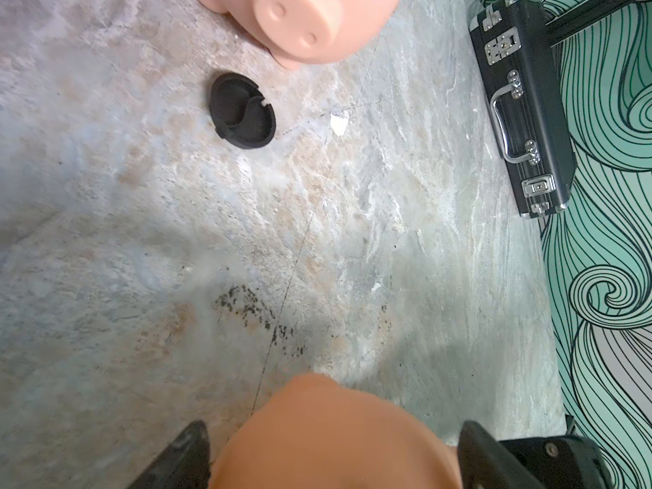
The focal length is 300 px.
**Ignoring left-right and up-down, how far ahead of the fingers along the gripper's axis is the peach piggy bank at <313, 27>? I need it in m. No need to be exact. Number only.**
0.09

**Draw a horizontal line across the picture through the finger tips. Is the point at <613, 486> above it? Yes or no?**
no

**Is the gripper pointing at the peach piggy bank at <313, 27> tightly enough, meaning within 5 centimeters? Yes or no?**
no

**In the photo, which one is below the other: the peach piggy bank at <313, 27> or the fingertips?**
the fingertips

